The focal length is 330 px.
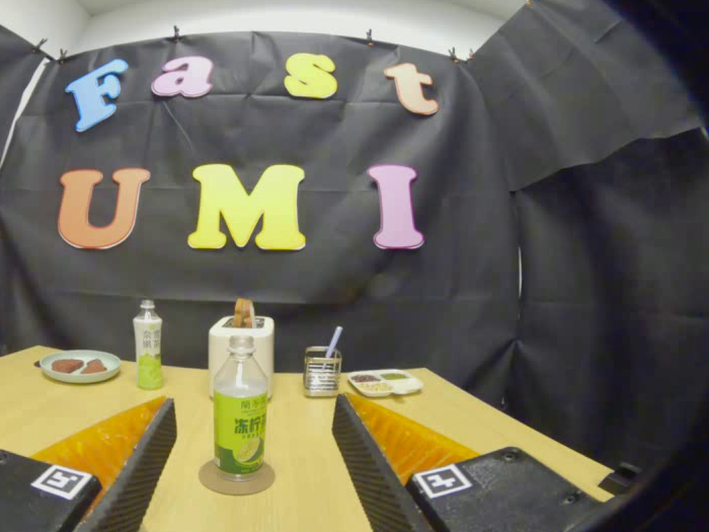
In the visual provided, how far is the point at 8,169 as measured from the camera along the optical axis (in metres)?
0.605

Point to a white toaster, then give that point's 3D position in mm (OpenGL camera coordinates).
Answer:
(261, 336), at (-167, -152, -576)

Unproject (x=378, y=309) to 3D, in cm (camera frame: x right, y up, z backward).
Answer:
(7.1, -13.9, -92.1)

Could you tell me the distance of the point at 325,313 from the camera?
0.889 metres

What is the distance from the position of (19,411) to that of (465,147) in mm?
1401

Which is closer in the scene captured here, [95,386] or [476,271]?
[95,386]

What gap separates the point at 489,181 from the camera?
3.219 feet

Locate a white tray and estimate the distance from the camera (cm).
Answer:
(383, 381), 69.7 cm

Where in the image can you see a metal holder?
(321, 371)

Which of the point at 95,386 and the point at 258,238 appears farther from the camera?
the point at 258,238

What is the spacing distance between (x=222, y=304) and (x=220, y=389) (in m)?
0.568

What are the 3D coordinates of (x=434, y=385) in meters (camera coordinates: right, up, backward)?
(0.212, -0.323, -0.733)

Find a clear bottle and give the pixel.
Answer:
(239, 426)

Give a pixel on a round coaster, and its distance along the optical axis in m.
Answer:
[237,487], 0.277 m

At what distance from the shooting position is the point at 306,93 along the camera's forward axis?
94.3cm

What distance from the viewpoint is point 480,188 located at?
0.984m

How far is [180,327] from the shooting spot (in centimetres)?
77.9

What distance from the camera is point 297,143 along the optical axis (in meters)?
0.924

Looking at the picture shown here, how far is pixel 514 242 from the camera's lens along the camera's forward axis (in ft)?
3.158

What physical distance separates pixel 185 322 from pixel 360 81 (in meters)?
1.096

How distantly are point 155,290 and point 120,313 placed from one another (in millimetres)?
139
